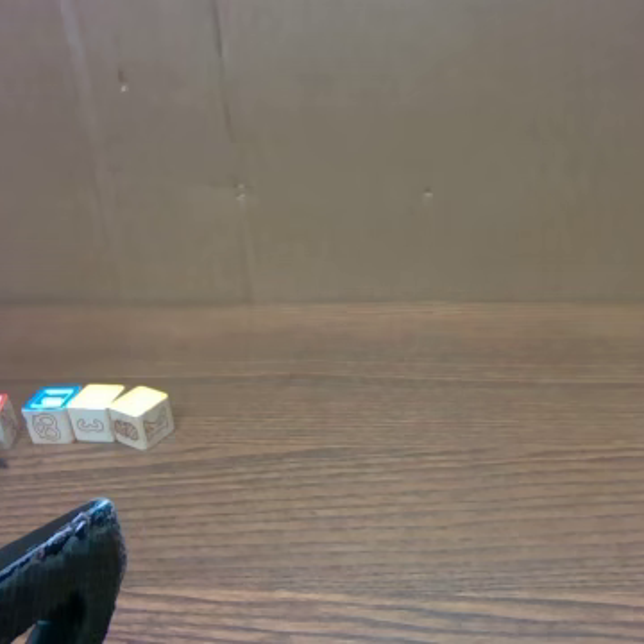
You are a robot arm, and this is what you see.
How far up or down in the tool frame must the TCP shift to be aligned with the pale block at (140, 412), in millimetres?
It's 152 millimetres down.
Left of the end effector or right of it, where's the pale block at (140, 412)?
Pretty sure it's left.
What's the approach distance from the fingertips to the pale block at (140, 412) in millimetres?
262 millimetres in the pointing direction.
